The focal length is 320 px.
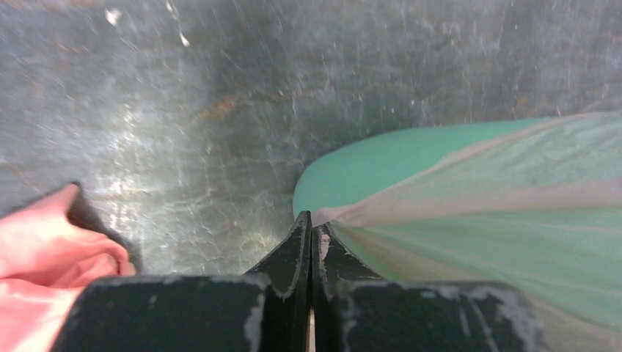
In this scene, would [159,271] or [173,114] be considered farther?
[159,271]

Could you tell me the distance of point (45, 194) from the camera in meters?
0.23

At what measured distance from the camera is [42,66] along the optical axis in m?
0.21

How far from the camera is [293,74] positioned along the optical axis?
0.28 meters

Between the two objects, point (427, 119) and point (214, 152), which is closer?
point (214, 152)

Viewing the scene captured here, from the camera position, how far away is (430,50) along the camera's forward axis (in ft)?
1.08

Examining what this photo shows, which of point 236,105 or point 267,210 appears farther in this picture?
point 267,210

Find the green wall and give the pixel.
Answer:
(381, 158)

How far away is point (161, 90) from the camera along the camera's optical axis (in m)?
0.24

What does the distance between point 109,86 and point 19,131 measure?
0.07 metres

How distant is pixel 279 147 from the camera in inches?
11.38

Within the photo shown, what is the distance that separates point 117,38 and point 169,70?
3.8 centimetres

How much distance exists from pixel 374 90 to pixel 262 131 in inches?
4.70

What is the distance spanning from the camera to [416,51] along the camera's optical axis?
322 mm

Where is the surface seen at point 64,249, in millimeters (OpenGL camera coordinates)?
(-183, -53, -229)

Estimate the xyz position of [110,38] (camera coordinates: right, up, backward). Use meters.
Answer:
(-0.146, 0.099, -0.223)

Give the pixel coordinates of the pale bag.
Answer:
(477, 187)

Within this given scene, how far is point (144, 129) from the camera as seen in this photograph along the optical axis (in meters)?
0.24

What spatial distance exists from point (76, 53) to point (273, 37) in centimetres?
14.2
